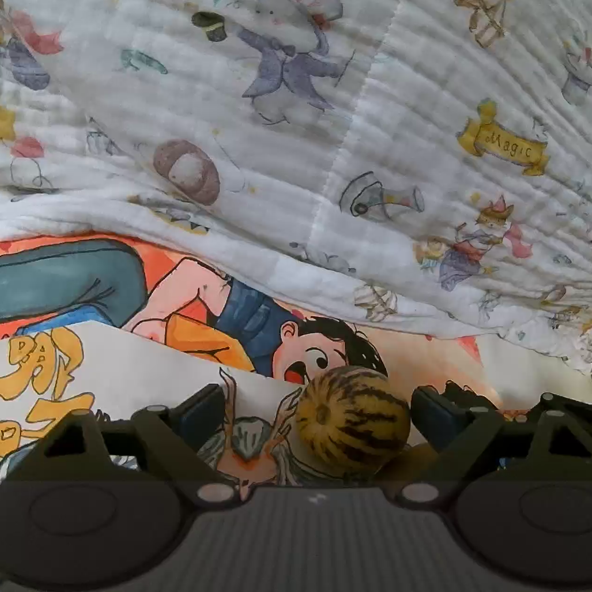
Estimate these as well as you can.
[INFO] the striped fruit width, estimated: 4.3 cm.
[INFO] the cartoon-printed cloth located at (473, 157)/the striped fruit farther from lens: The cartoon-printed cloth.
